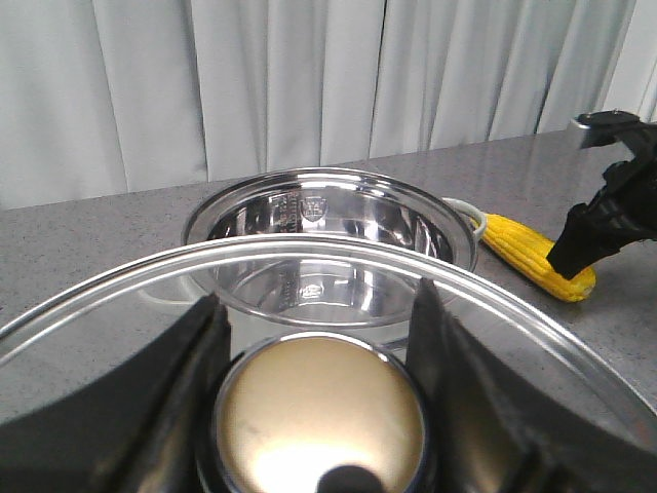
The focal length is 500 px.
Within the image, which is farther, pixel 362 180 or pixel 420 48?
pixel 420 48

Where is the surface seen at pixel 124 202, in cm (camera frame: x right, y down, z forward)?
(-28.7, -2.9, 71.1)

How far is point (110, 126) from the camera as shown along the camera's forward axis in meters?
0.678

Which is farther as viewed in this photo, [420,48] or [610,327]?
[420,48]

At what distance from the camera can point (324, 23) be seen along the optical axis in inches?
29.27

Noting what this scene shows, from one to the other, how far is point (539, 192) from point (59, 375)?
691 mm

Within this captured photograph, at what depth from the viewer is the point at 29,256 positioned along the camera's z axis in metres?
0.593

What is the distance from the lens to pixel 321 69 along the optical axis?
781 millimetres

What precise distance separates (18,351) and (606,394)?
183mm

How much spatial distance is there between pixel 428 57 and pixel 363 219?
44.7 centimetres

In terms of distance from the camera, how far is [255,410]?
0.299 ft

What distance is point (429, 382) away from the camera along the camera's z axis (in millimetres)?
106

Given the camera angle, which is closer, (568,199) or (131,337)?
(131,337)

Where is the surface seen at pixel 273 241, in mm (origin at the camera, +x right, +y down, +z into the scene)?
(-23, 7, 205)

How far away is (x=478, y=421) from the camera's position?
81mm

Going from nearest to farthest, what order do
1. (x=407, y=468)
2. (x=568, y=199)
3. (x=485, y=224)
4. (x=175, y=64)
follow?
(x=407, y=468), (x=485, y=224), (x=175, y=64), (x=568, y=199)

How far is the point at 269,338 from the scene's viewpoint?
0.106m

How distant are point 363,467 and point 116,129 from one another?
68.7cm

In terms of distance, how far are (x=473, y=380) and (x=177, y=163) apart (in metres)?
0.713

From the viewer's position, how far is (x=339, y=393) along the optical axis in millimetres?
96

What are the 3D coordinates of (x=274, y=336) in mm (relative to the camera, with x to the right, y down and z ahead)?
(-12, 24, 107)

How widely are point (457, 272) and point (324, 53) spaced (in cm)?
63.5

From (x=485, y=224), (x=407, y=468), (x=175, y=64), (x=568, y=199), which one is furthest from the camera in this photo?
(x=568, y=199)
